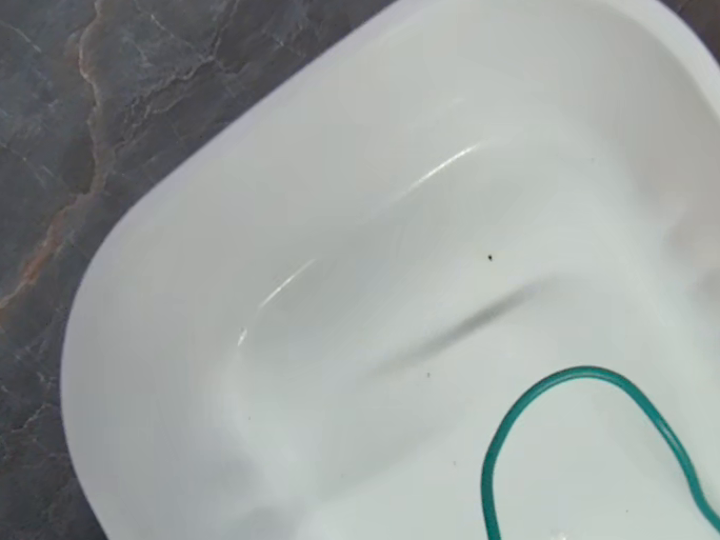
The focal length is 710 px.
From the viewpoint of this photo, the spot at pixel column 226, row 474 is 8.1 in away.
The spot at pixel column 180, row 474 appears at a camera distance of 7.4 in.
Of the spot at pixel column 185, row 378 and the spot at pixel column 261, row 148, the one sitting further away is the spot at pixel column 185, row 378.
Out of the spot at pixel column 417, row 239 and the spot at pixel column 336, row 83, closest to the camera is the spot at pixel column 336, row 83.
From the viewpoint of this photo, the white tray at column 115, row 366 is 7.1 in away.
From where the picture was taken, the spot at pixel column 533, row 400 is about 8.1 in away.
